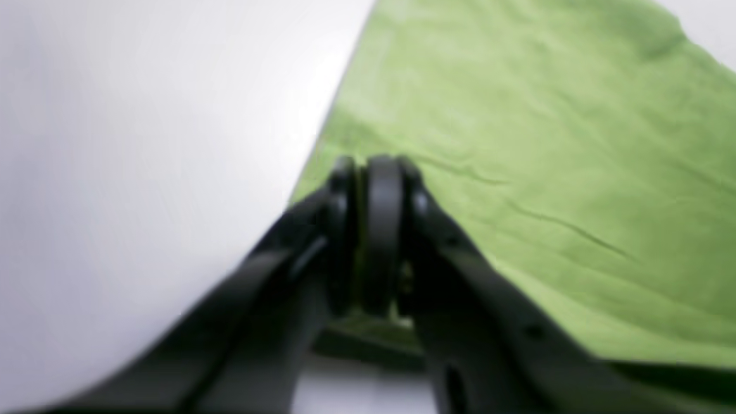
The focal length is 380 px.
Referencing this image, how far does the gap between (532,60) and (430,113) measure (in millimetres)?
78

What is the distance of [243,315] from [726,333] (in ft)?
1.01

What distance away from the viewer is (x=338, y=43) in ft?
0.72

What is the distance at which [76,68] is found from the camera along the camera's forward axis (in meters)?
0.19

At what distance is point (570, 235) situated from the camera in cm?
22.6

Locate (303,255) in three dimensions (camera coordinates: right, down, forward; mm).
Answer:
(-14, 11, 84)

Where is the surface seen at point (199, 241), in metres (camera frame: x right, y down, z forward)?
(-0.083, 0.017, 0.188)

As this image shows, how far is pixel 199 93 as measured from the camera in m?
0.20

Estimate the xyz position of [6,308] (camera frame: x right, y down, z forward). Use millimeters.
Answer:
(-163, 46, 169)

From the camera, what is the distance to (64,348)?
171 millimetres

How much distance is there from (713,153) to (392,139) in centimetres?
21.9

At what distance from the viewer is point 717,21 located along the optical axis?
27.0 centimetres

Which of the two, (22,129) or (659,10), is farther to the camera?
(659,10)

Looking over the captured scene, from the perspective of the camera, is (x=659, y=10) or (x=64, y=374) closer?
(x=64, y=374)

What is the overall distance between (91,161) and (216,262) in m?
0.08

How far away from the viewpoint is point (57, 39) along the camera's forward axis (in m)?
0.19

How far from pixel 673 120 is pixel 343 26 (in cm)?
22.2

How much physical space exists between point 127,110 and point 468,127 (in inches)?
7.23

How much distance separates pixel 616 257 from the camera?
22.9cm

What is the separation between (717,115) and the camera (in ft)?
0.84
